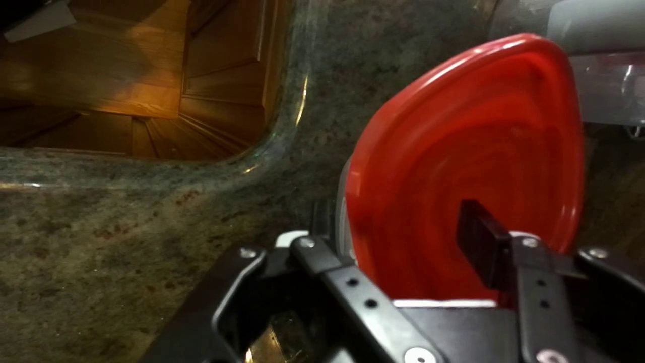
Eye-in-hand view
<question>Need the farther of point column 609, row 143 and point column 558, row 200 from the camera.</question>
<answer>Point column 609, row 143</answer>
<question>Can you see the red lid? Return a boolean.</question>
<answer>True</answer>
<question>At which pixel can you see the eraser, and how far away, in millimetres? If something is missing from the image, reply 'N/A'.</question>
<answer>N/A</answer>
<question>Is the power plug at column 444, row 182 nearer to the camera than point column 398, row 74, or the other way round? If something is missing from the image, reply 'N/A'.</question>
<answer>N/A</answer>
